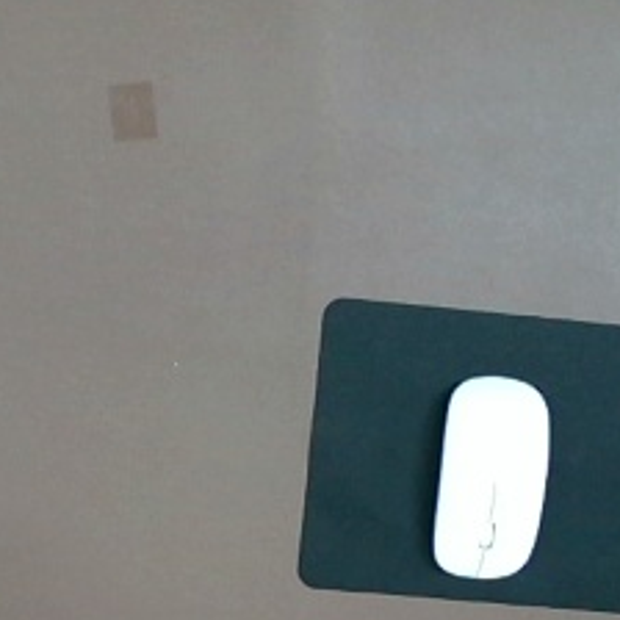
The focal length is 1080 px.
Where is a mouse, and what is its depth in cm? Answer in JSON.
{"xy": [499, 419], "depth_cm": 59.2}
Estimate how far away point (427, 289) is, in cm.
59.0
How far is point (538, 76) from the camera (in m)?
0.576
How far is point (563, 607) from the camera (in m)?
0.618
